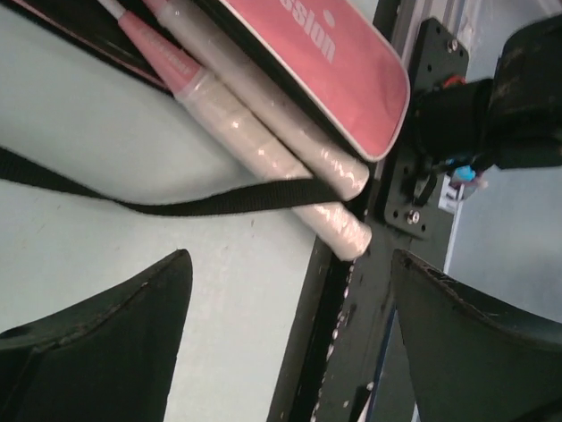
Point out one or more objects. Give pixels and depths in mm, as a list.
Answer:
- pink cover [316,49]: 222 mm
- strap [50,178]: 198 mm

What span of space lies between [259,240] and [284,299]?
48 mm

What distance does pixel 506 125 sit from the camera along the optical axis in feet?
0.824

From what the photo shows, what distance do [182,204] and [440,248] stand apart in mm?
260

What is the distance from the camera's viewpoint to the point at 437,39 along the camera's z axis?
353 mm

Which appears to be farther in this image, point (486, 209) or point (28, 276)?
point (486, 209)

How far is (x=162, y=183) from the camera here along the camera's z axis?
22.9 cm

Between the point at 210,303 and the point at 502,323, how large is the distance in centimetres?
19.7

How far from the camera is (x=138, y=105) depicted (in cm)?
22.1

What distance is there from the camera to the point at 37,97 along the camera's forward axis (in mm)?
195

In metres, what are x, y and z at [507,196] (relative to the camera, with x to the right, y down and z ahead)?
(0.271, -0.018, 0.446)

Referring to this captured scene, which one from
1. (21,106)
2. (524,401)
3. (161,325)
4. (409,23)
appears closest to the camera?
(524,401)

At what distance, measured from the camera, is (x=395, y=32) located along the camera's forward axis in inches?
13.47

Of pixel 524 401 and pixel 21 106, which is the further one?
pixel 21 106

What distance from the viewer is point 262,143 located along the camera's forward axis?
242 millimetres

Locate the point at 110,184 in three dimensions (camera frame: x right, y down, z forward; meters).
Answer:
(-0.094, -0.014, 0.214)

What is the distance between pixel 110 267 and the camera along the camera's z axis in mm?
215

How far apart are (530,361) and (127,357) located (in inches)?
3.33
